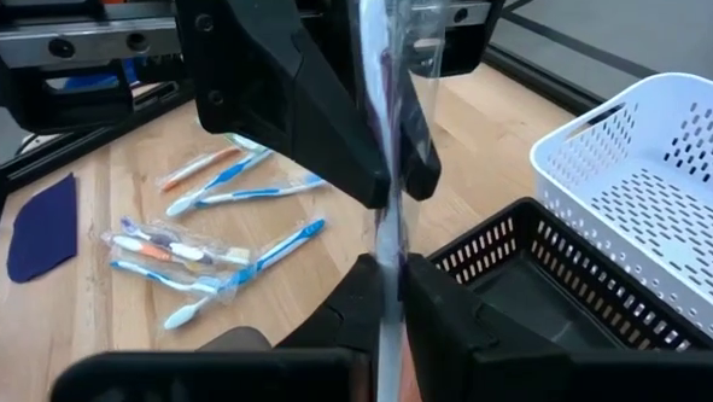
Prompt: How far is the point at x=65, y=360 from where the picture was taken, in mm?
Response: approximately 389 mm

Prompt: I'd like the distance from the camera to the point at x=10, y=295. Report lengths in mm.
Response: approximately 475 mm

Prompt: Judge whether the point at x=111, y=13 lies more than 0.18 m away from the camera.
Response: no

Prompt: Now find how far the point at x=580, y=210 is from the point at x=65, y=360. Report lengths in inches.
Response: approximately 19.3 in

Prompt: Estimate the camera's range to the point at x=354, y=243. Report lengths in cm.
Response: approximately 38.7 cm

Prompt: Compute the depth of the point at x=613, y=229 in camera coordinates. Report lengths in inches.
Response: approximately 9.3 in

